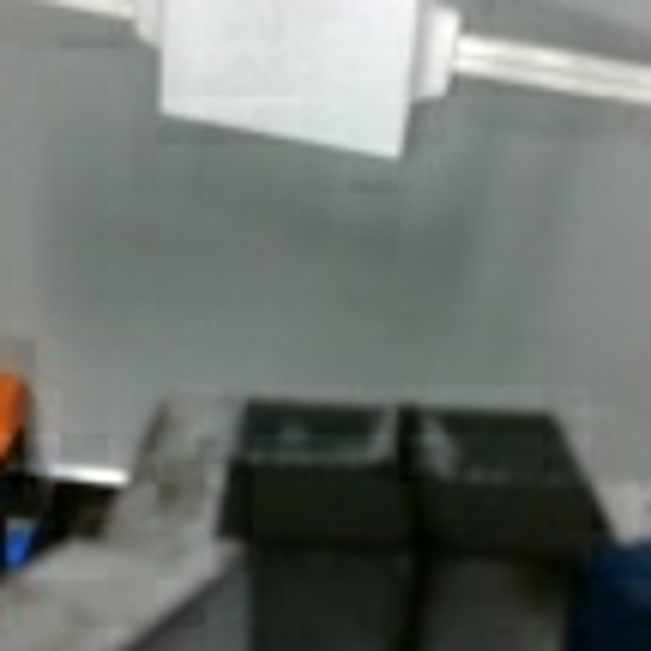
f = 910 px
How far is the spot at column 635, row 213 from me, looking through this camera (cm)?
19.2 cm.
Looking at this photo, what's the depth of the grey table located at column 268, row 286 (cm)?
20.3 cm.
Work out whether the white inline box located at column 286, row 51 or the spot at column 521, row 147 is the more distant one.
The spot at column 521, row 147.
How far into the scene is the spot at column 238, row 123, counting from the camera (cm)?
16.2 cm.
